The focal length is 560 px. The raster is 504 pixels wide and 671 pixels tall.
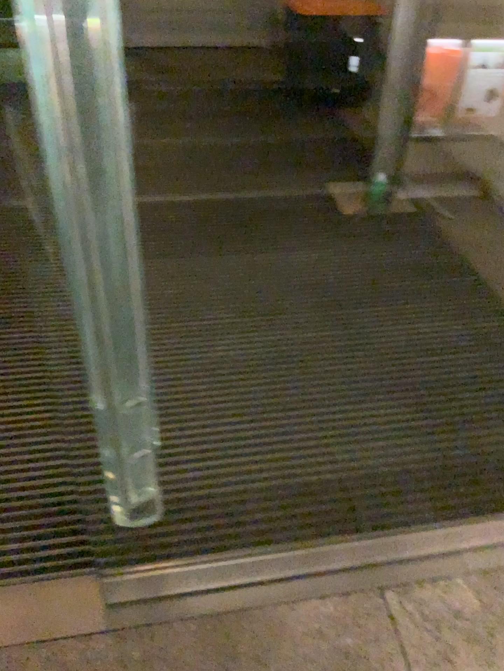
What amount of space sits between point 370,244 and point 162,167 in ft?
4.49

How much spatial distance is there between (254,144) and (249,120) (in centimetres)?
48

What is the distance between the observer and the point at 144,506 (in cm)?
105

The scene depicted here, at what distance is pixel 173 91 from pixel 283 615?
4.32 metres

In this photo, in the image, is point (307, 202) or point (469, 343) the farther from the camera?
point (307, 202)

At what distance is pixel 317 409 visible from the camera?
5.98 ft

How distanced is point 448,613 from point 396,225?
1.98m

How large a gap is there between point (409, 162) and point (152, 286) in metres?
2.03

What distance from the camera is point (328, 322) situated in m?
2.19

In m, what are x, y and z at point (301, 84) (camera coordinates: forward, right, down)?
(4.18, 0.38, -1.82)

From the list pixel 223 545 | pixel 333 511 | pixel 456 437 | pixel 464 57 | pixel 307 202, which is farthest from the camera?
pixel 464 57

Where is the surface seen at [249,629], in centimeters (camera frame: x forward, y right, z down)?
(125, 0, 67)

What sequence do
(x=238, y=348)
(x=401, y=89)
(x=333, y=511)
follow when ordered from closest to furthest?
1. (x=333, y=511)
2. (x=238, y=348)
3. (x=401, y=89)

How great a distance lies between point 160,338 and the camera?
2.08 meters

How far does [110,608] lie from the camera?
1.27 metres

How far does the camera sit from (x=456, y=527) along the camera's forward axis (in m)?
1.41

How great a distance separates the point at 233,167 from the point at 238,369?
1795 millimetres

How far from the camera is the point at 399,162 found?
290 centimetres

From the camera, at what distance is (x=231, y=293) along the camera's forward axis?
232cm

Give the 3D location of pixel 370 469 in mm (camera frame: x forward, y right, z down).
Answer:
(1634, 346, 410)

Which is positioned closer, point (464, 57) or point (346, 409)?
point (346, 409)

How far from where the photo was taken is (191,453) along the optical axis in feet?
5.48

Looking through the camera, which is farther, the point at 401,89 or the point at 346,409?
the point at 401,89
